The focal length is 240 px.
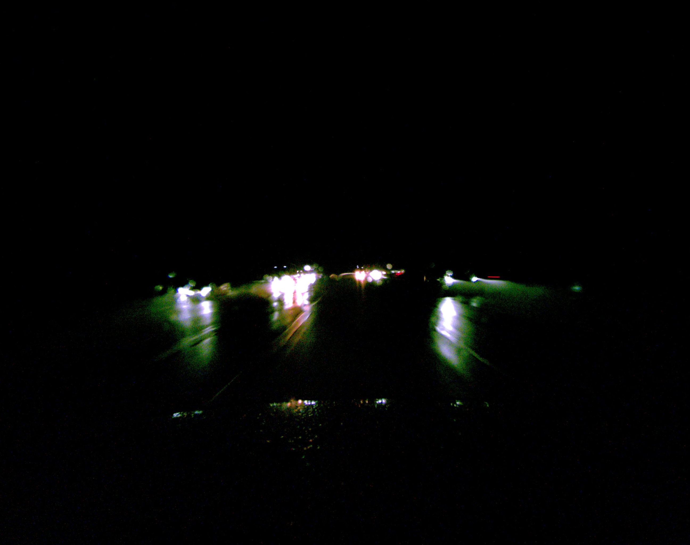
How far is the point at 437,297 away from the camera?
14959 millimetres

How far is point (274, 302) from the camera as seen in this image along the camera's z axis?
45.5ft

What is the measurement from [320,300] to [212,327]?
774 centimetres

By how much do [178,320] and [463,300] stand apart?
13452 mm

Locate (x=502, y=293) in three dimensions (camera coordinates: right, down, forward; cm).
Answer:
(1105, 127, 1712)

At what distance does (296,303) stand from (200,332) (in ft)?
21.3

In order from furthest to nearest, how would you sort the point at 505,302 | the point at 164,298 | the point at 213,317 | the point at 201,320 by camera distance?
the point at 164,298
the point at 505,302
the point at 213,317
the point at 201,320

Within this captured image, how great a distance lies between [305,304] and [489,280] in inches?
622

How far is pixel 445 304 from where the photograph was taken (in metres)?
11.9

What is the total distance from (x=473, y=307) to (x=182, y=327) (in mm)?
11364

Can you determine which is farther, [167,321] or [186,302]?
[186,302]

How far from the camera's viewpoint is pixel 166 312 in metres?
12.2

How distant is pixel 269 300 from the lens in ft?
50.1

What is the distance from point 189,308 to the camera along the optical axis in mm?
13037

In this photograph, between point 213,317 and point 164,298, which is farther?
point 164,298

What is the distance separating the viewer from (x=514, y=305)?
10.6m

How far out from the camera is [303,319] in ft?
29.5

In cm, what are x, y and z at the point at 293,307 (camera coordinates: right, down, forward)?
(-263, 160, 1200)

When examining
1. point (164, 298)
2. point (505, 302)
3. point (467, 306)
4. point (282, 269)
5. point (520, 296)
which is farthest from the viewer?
point (282, 269)

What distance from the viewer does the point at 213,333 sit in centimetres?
707

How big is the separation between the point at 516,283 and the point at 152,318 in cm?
2073

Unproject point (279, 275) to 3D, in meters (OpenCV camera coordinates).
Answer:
(-12.71, 0.00, 45.77)

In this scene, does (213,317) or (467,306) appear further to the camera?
(467,306)
